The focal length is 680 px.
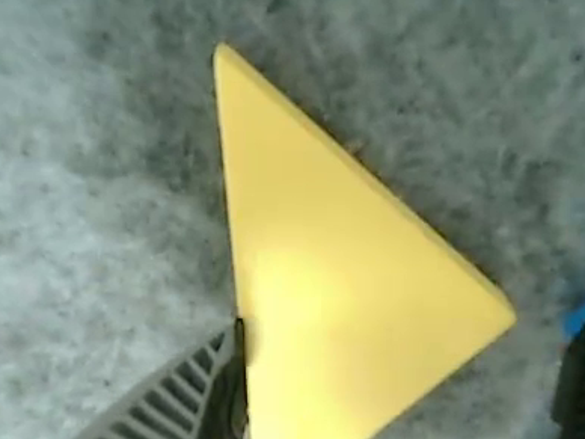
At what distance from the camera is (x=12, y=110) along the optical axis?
10.9 centimetres

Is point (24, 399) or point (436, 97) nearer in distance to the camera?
point (436, 97)

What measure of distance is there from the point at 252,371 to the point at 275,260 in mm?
22

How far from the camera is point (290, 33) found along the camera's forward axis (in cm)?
10.5

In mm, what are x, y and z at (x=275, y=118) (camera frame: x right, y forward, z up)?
(-3, 102, 15)

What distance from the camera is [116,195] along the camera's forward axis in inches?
4.51

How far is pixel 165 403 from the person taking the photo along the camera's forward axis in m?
0.100

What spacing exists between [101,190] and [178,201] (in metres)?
0.012

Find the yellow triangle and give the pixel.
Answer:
[327, 293]

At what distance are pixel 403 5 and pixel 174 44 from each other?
35mm

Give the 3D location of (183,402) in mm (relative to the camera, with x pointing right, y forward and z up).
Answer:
(-16, 103, -28)

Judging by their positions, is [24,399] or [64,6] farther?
[24,399]

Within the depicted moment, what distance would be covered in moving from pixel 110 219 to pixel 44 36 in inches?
1.18

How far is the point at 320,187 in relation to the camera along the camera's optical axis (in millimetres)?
105

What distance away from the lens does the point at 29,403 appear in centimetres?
13.1

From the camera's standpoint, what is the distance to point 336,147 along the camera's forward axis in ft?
0.349

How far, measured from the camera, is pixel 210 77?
0.107 meters
